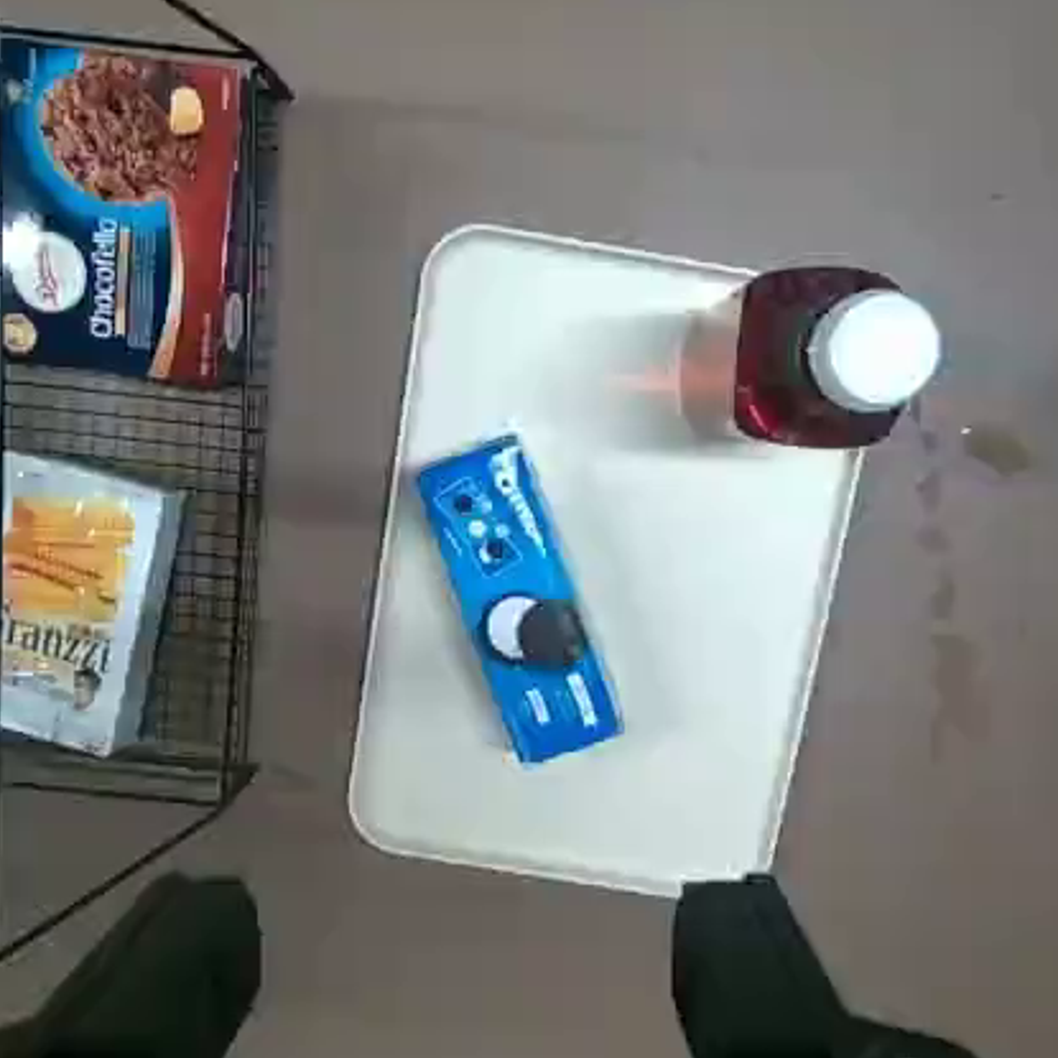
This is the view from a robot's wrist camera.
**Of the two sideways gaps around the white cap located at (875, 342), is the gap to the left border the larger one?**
yes

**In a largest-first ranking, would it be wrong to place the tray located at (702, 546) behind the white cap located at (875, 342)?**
yes

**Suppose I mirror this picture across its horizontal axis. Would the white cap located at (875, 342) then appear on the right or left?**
right

